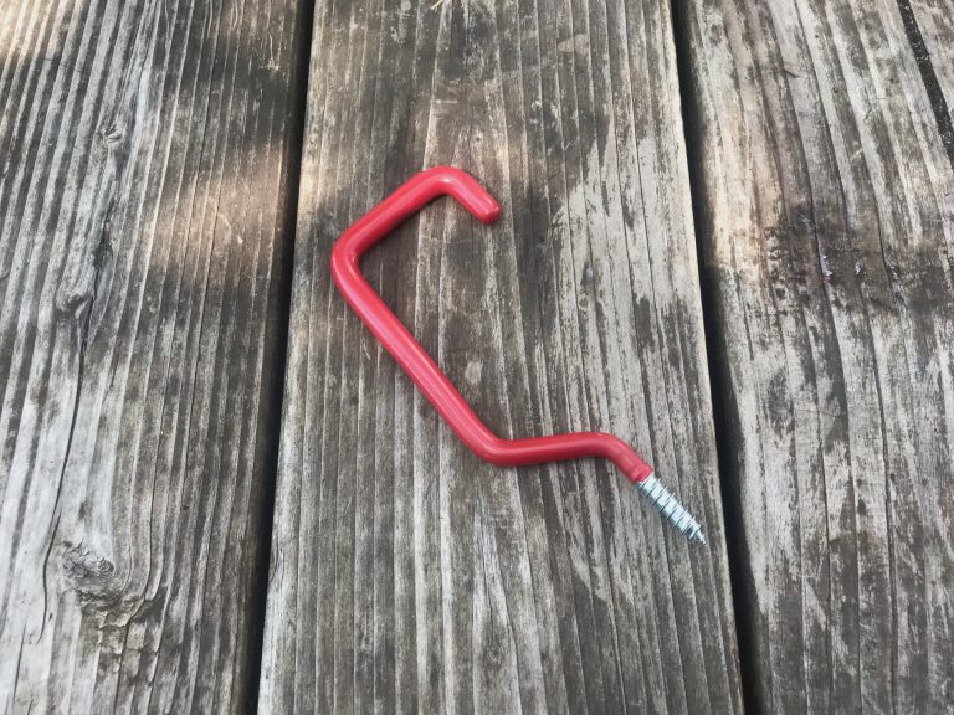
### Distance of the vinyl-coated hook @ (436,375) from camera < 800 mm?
Yep.

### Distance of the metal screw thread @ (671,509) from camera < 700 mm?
Yep.

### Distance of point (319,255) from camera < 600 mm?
Yep.

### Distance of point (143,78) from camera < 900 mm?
Yep.

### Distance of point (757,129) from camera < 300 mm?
Nope.

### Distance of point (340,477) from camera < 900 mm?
Yep.

